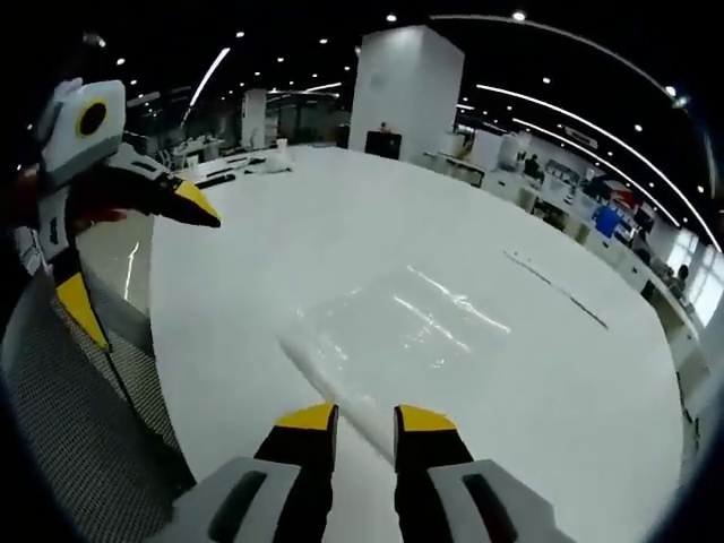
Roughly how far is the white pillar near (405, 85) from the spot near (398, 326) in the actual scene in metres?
Around 2.812 meters

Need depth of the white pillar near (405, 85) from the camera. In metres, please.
Around 1.867 meters

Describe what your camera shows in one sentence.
A gripper with yellow-tipped black fingers is over a white table with a shiny, clear plastic-like item on it, while a second similar gripper is at the left.

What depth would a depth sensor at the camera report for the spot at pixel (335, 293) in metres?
Around 0.285 meters

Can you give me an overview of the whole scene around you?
A large white table fills most of the view, with a clear, glossy item lying on it and two grippers with black and yellow fingers nearby. A mesh-covered surface, perhaps a chair, is at the left. Behind the table is a big indoor workspace with a dark ceiling, bright strip lights, white pillars and cluttered counters.

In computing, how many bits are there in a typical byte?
Eight

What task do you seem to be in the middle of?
Handling a clear plastic bag or sheet

